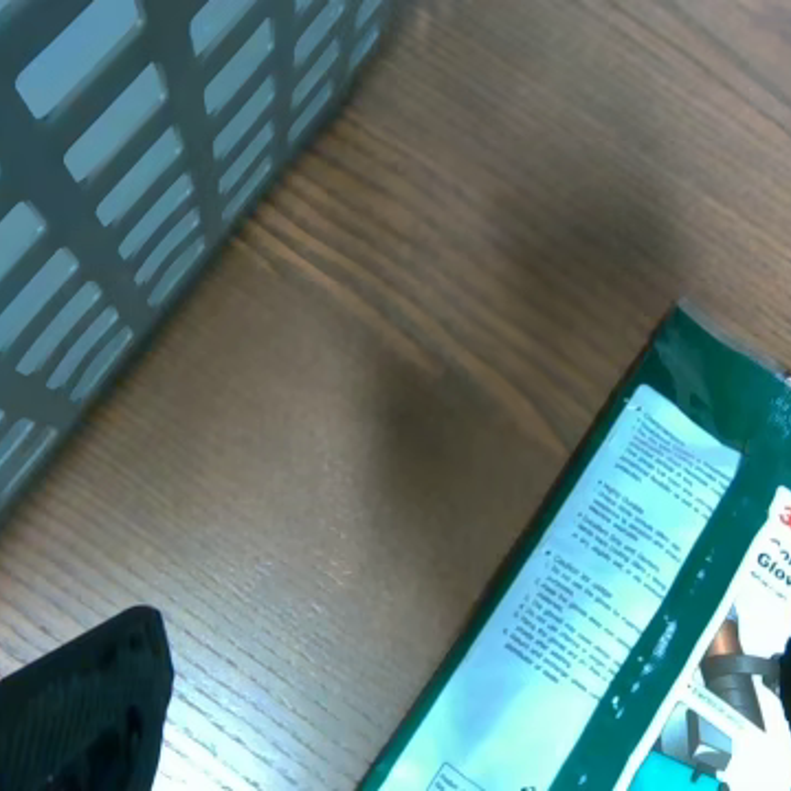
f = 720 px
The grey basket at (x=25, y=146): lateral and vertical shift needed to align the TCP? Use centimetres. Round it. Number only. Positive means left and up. [+7, +6]
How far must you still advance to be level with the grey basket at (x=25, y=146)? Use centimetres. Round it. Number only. 5
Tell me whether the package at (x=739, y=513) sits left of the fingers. no
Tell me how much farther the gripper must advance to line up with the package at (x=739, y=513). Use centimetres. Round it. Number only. 16
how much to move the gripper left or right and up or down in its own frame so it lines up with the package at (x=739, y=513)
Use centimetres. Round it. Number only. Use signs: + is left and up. [-11, -9]
